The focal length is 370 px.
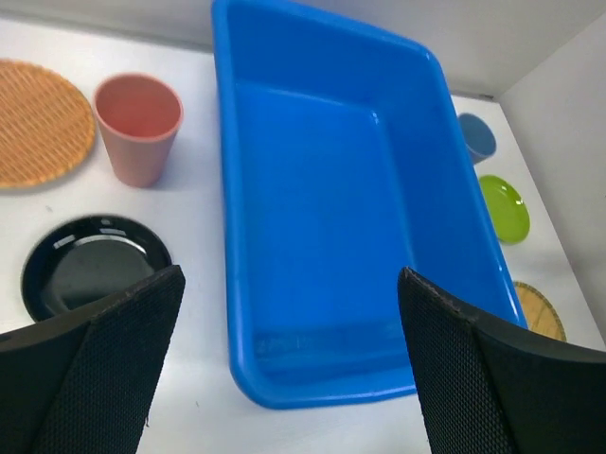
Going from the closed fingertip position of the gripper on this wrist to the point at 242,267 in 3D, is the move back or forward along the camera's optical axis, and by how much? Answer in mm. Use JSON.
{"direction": "forward", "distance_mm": 196}

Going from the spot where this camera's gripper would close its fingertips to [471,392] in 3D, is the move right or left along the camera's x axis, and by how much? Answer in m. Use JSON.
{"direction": "right", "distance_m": 0.043}

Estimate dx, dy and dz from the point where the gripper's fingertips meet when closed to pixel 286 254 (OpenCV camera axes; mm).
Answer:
(-17, 18, 376)

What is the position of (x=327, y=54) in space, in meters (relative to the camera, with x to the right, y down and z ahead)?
(0.038, -0.276, 0.580)

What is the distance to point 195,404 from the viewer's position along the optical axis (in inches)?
16.25

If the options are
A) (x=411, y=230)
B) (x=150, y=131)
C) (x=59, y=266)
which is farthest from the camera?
(x=411, y=230)

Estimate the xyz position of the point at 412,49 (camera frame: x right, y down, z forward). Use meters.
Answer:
(0.177, -0.294, 0.599)

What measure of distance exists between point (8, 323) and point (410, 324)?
1.377ft

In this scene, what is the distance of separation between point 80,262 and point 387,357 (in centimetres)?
40.8

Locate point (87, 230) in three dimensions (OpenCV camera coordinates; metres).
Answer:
(-0.247, 0.000, 0.424)

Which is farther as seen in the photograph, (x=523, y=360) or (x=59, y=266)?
(x=59, y=266)

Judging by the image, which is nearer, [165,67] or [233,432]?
[233,432]

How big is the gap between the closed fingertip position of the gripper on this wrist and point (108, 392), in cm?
7.5

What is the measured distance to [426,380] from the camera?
0.111 metres

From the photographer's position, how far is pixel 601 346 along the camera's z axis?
73.1 centimetres

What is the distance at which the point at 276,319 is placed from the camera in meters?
0.485

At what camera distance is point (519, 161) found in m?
0.865

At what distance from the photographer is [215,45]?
17.27 inches

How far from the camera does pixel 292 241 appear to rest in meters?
0.538

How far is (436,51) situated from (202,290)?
2.185ft

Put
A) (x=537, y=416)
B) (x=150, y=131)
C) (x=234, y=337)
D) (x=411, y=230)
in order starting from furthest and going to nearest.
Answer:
(x=411, y=230) > (x=150, y=131) > (x=234, y=337) > (x=537, y=416)

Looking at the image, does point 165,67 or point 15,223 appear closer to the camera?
point 15,223

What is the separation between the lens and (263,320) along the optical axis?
1.566 ft

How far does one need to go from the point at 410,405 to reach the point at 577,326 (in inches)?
17.45

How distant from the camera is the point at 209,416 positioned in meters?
0.414

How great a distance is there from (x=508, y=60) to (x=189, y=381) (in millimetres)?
908

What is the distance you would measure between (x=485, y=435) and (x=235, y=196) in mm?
322
